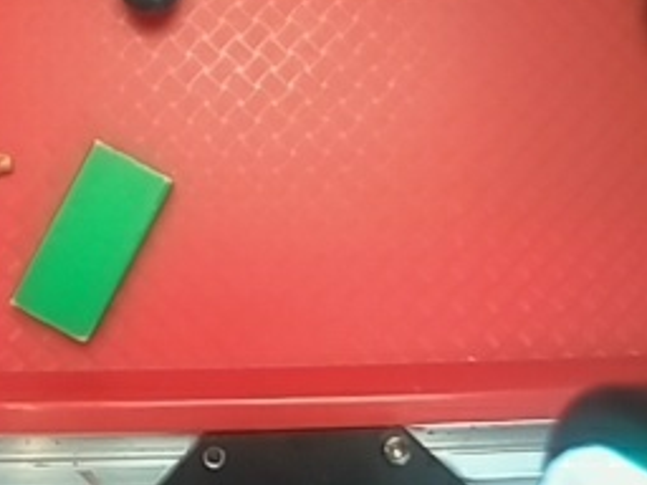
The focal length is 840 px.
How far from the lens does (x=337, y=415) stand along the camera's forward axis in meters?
0.267

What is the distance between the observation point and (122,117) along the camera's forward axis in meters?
0.274

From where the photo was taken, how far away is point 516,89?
0.288m

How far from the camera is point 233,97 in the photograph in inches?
10.94

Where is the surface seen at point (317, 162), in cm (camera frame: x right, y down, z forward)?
(-0.2, -2.7, 28.0)

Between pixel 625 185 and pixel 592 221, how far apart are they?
0.056 ft

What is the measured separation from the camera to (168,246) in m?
0.274

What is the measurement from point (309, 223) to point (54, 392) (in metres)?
0.100

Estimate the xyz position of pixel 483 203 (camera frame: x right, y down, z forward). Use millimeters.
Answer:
(54, -13, 285)

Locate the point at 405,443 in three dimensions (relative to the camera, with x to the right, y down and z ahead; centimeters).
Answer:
(2.6, 6.3, 26.7)

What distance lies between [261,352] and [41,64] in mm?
122

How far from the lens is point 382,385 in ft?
0.891

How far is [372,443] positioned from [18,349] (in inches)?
4.68

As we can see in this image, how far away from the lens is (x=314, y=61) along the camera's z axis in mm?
281

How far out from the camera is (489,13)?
0.288m

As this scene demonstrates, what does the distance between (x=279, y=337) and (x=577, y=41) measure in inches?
5.65

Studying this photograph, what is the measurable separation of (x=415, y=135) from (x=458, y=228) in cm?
3.4

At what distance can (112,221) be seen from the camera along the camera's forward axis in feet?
0.855
